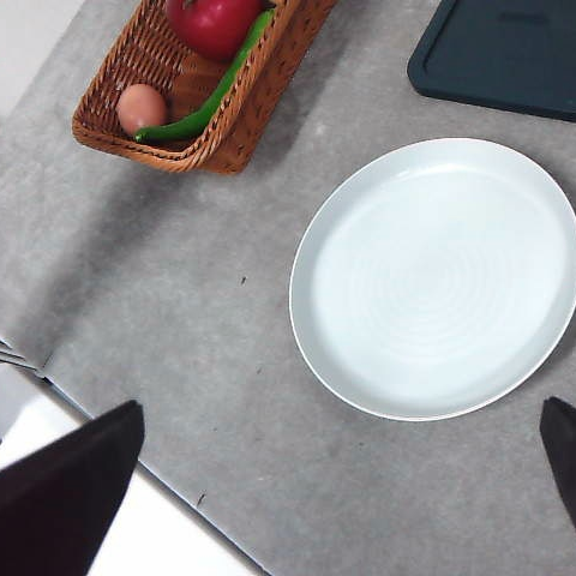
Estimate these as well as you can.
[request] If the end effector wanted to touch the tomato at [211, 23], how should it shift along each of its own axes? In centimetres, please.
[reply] left 11.2, up 11.4, forward 41.4
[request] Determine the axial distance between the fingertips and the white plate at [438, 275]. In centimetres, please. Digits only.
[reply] 21.7
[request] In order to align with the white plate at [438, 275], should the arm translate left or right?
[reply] right
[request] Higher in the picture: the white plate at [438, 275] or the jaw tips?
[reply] the white plate at [438, 275]
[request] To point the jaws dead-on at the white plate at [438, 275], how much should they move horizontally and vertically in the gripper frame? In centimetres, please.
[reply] right 6.1, down 4.5
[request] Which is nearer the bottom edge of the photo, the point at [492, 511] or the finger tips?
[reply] the point at [492, 511]
